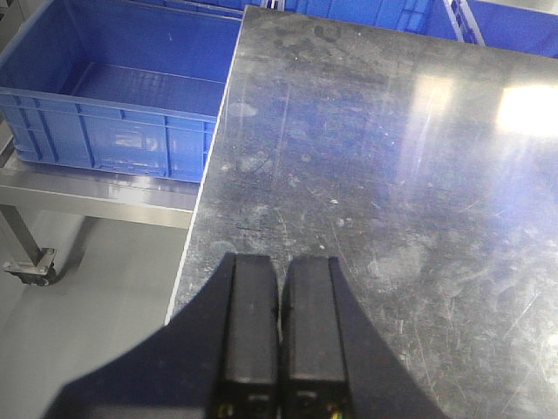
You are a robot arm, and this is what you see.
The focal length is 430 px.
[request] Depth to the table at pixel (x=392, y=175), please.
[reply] 33 cm
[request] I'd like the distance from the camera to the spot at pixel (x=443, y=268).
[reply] 28 cm
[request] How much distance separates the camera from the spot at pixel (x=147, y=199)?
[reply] 77 cm
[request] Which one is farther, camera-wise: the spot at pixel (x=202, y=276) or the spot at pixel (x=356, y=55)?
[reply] The spot at pixel (x=356, y=55)
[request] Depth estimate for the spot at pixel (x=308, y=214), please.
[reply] 29 cm
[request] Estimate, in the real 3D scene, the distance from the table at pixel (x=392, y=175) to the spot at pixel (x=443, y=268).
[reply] 8 cm
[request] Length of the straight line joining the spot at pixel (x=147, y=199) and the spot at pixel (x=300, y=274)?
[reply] 70 cm
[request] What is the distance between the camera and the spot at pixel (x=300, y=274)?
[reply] 11 cm
